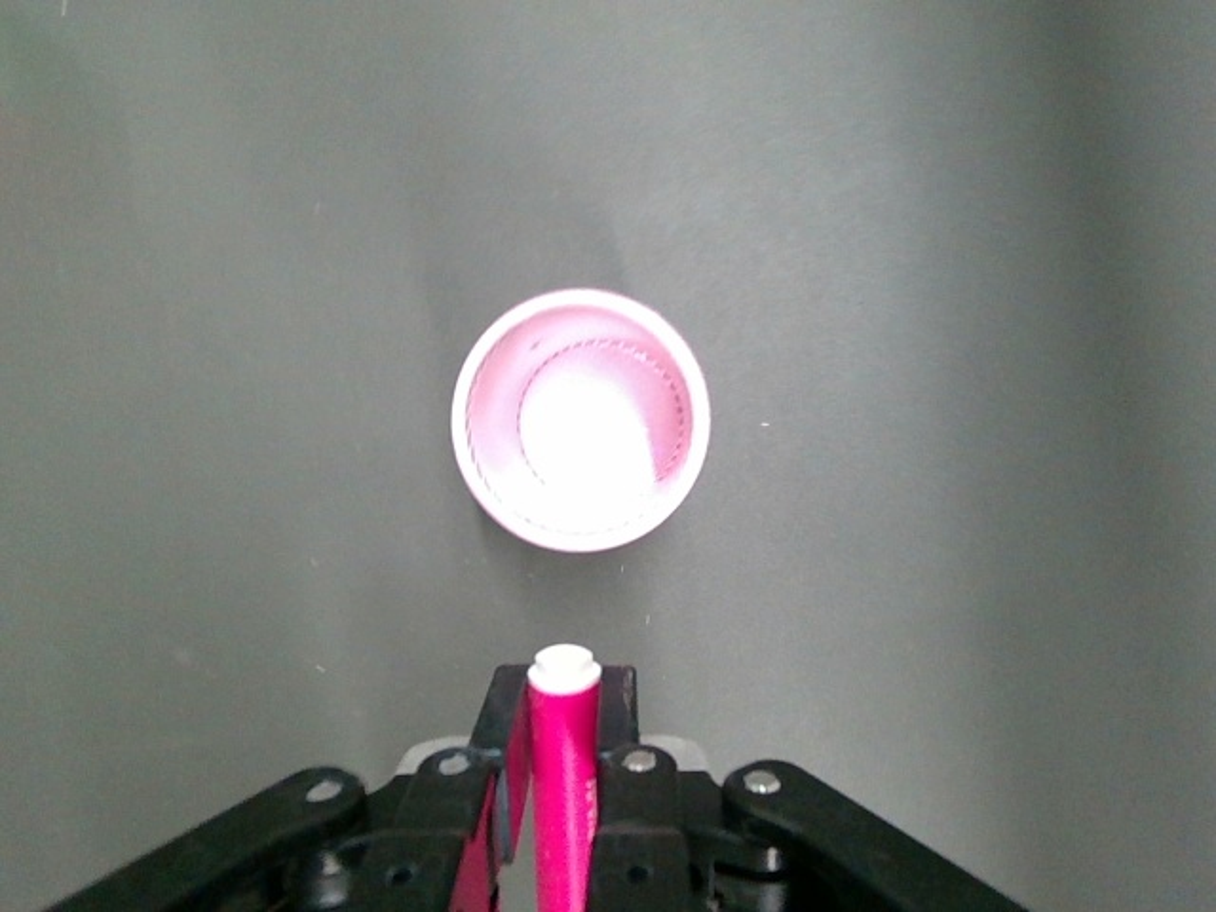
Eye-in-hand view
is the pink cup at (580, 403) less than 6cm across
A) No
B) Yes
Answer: A
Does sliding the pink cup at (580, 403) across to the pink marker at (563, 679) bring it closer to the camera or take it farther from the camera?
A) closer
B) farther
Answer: A
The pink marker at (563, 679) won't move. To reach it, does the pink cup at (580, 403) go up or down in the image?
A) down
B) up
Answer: A
